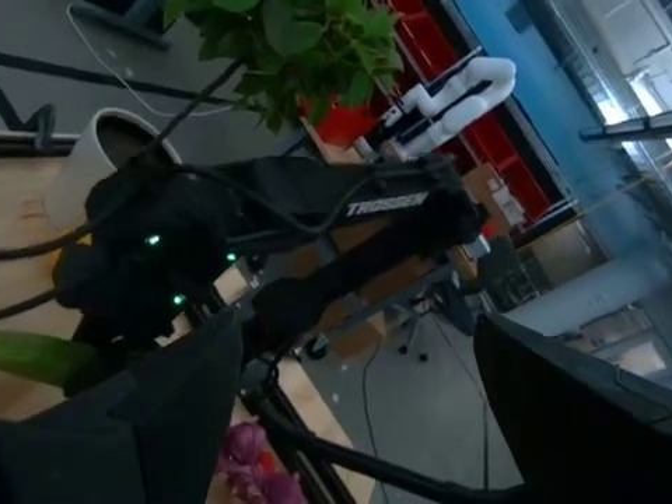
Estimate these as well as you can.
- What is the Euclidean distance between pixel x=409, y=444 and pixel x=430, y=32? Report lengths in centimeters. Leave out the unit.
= 317
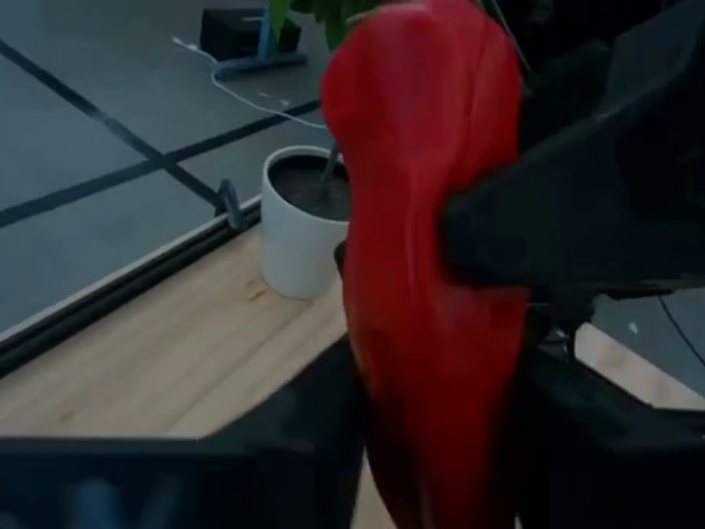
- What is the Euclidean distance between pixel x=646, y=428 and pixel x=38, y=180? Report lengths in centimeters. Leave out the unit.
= 205
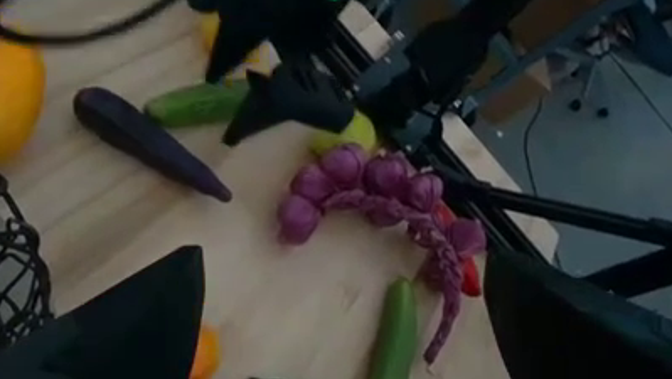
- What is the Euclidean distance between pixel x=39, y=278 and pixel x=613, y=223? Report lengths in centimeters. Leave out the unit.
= 65
